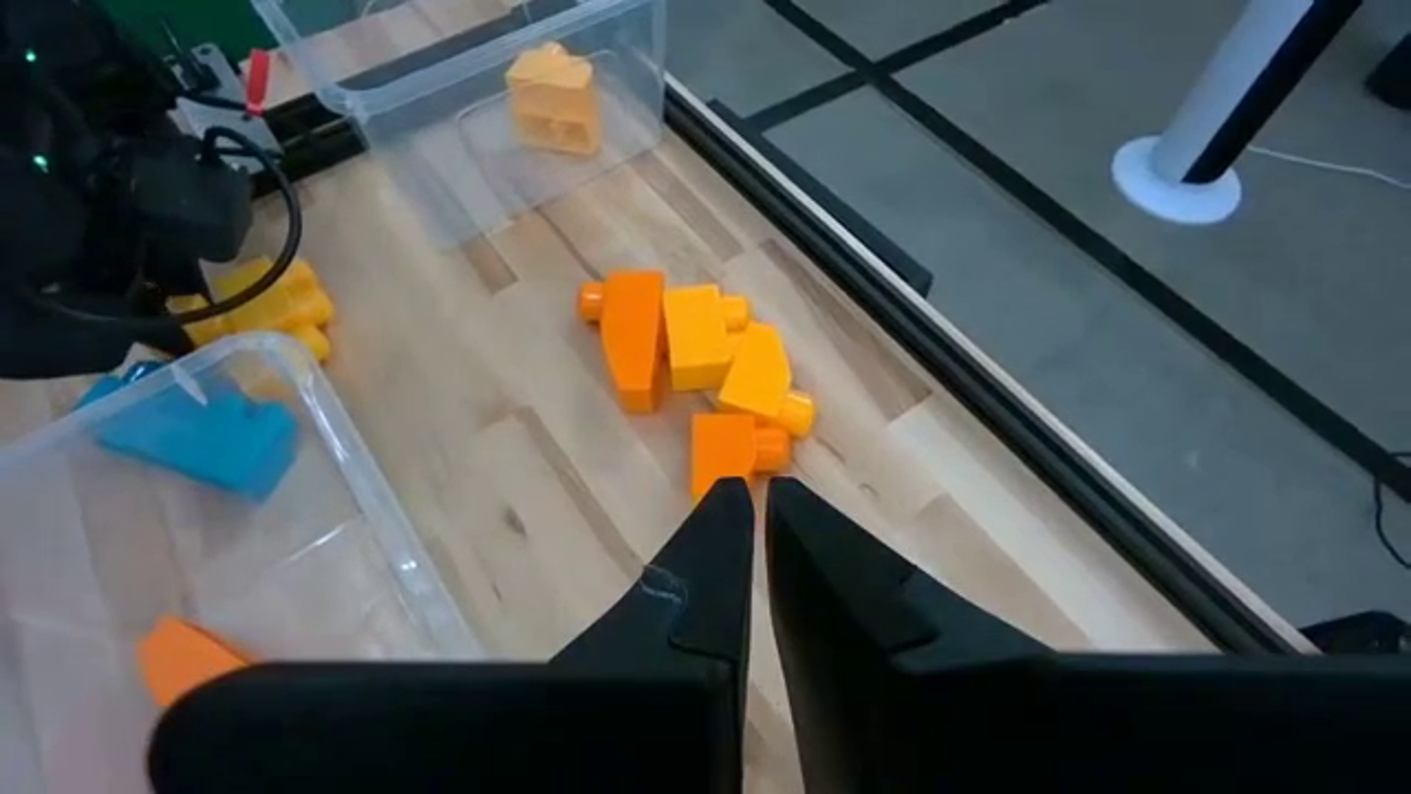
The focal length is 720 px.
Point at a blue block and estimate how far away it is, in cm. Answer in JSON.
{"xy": [228, 440], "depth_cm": 42.4}
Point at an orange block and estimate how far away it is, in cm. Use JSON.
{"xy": [620, 301], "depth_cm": 47.6}
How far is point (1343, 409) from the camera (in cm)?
141.7
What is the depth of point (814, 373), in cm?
48.2
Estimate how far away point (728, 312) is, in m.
0.476
